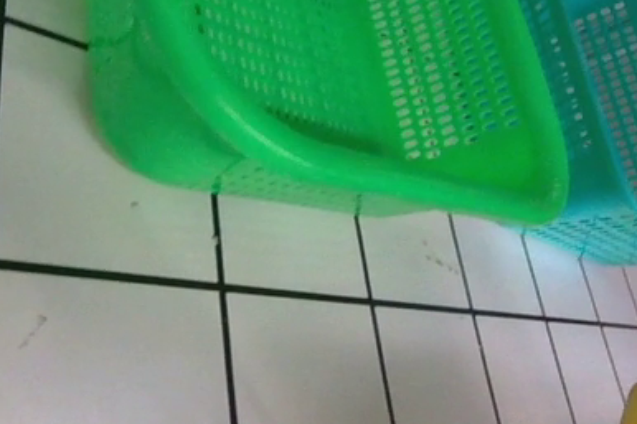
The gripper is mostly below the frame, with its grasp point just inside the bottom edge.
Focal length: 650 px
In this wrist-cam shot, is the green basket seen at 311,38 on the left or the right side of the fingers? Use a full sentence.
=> Horizontally, the green basket seen at 311,38 is offset from the gripper to the right.
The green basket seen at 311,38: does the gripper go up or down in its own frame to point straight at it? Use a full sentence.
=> In the gripper frame, pointing straight at the green basket seen at 311,38 requires the gripper to move down.
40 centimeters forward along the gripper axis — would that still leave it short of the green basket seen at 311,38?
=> Nope.
